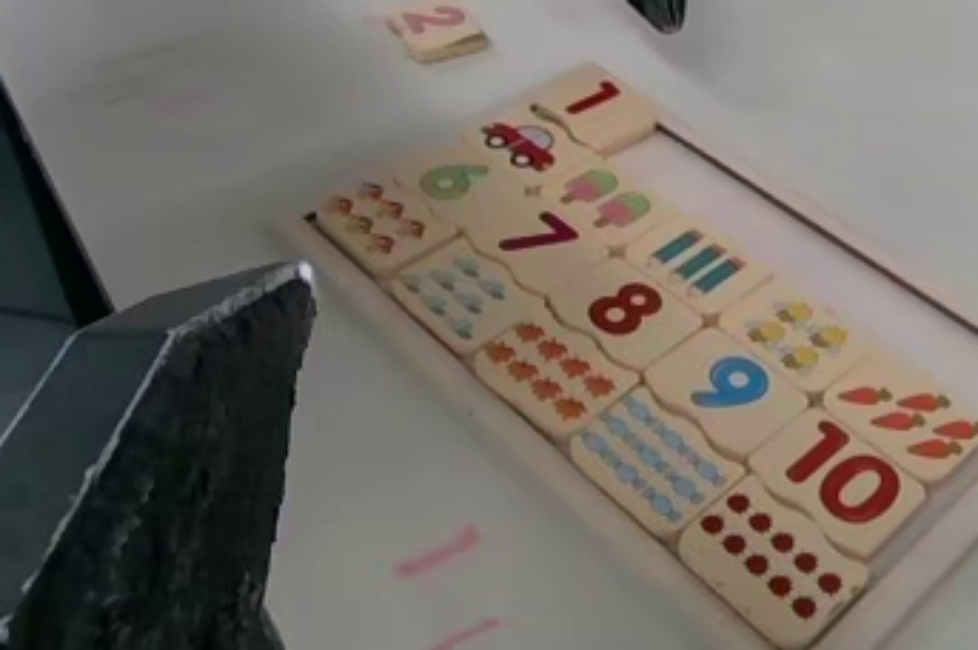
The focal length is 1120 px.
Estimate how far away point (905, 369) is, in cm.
29.1
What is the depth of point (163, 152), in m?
0.352
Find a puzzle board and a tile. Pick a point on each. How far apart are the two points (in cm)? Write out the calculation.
Puzzle board: at (791, 460), depth ≈ 26.8 cm
Tile: at (751, 548), depth ≈ 24.9 cm
Offset in the image plane ≈ 2.0 cm
Depth offset = 26.8 - 24.9 = 1.9 cm
Total distance = √(offset in the image plane² + depth offset²) = √(2.0² + 1.9²) = 2.8 cm
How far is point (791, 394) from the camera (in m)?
0.283
